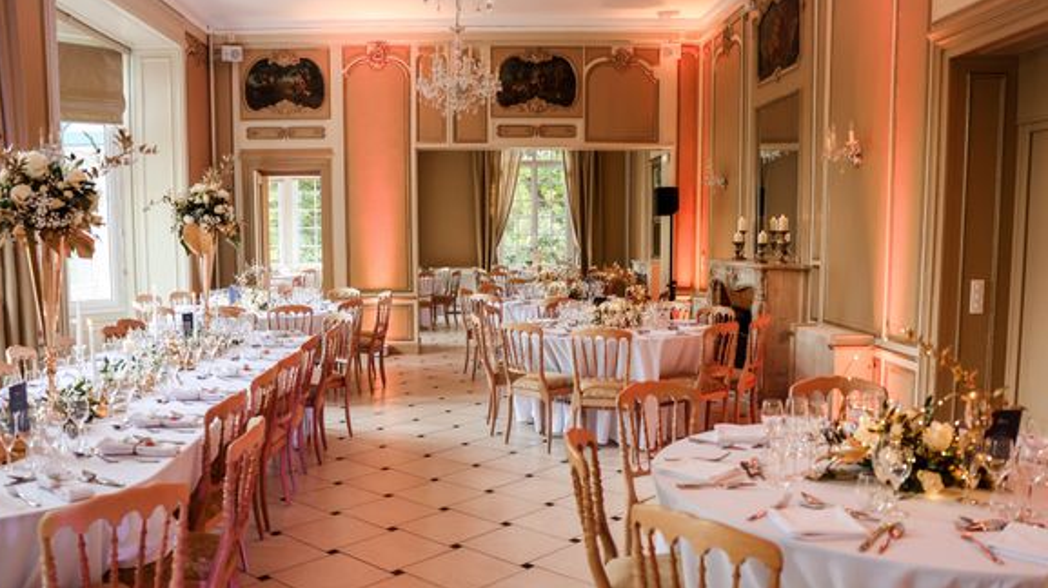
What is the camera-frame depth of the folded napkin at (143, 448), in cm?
367.4
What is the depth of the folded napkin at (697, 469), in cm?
333.4
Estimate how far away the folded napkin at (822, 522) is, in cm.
274.4
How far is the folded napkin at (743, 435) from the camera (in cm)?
379.7
